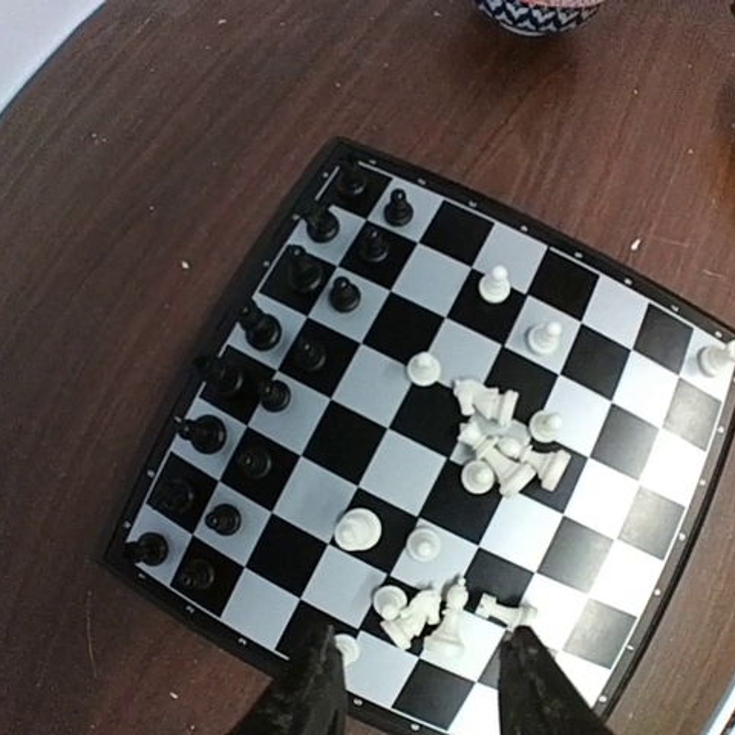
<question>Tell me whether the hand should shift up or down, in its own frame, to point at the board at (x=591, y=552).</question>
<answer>down</answer>
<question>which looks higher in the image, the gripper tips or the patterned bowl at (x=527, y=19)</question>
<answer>the patterned bowl at (x=527, y=19)</answer>
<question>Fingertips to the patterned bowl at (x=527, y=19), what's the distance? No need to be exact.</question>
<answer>~36 cm</answer>
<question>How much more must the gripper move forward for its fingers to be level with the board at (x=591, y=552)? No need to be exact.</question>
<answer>~12 cm</answer>
